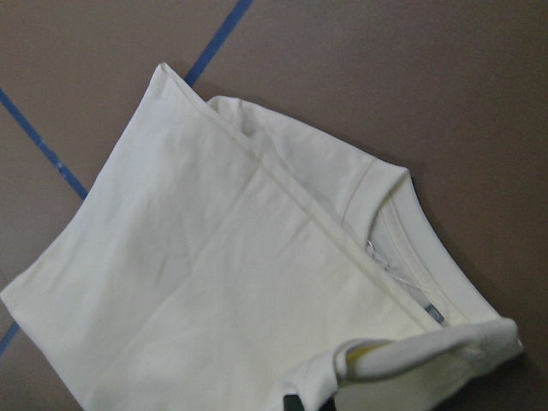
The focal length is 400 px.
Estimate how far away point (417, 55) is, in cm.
25.8
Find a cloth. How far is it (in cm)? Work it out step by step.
Pixel: (244, 261)
Edge pixels: (76, 213), (460, 385)
Size in pixels = √((460 − 76)² + (385 − 213)²) = 421 px
Actual size ≈ 34.2 cm
Depth = focal length × actual size ÷ size in pixels = 400 × 34.2 ÷ 421 = 32.5 cm
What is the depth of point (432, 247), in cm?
25.9
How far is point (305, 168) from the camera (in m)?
0.287
